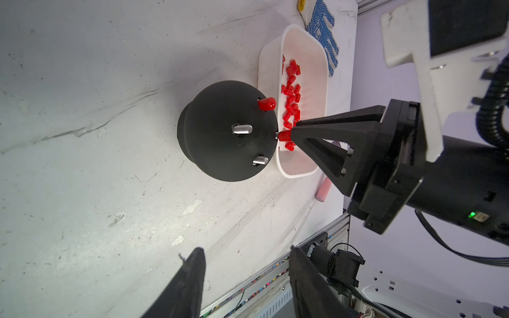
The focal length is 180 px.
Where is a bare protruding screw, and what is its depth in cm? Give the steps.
Location: (241, 129)
Edge pixels: (232, 129), (252, 129)
Size in the image = 252 - 232 = 20 px
Physical size ≈ 1.9 cm
Depth = focal length · physical size / size in the image = 180 · 1.9 / 20 = 17.1 cm
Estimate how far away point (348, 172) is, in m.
0.155
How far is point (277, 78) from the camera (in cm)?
28.1
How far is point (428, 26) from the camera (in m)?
0.093
